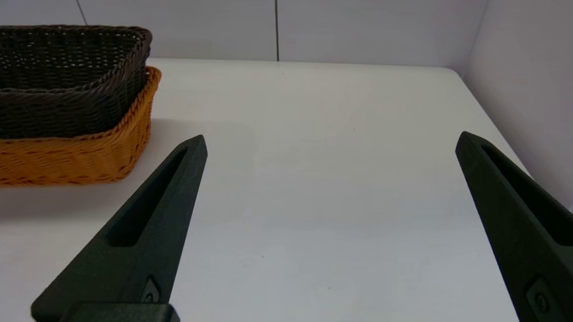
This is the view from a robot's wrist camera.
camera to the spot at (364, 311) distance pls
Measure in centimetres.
It's roughly 29.5 cm from the lens.
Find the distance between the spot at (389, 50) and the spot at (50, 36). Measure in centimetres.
I'd say 62.9 cm.
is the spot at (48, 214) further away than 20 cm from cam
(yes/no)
Yes
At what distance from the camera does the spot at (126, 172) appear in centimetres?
The spot at (126, 172) sits about 41.4 cm away.
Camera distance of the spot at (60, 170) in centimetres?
About 38.2 cm.
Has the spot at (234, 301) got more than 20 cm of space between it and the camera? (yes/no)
Yes
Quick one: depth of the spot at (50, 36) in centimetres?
47.2 cm or so.
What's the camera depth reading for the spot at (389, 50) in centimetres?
The depth is 70.1 cm.
